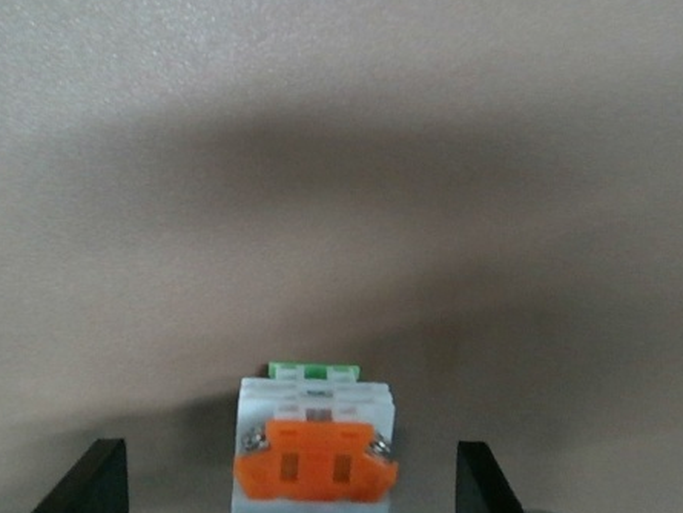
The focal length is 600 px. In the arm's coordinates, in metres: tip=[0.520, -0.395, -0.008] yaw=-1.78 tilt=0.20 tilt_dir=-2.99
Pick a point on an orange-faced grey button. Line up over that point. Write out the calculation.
Orange-faced grey button: at (313, 487)
Spot straight below the gripper: (292, 457)
Error right in the image ≈ 0.004 m
Error up in the image ≈ 0.009 m (as if seen from straight overhead; perspective puts the point's pixel below the landing spot)
Image right, in the arm's axes = (cos(yaw), sin(yaw)) = (cos(-1.78), sin(-1.78)) = (-0.208, -0.978)
Image up, in the arm's axes = (-sin(yaw), cos(yaw)) = (0.978, -0.208)
Move = error right × image right + error up × image up = 0.004 × (-0.208, -0.978) + 0.009 × (0.978, -0.208) = (0.008, -0.006) m
Target = tip + move = (0.520, -0.395) + (0.008, -0.006) = (0.528, -0.401) m
Length of the move = √(0.008² + (-0.006)²) = 0.010 m
Already lined up (within 0.02 m)? 0.010 < 0.02, so yes
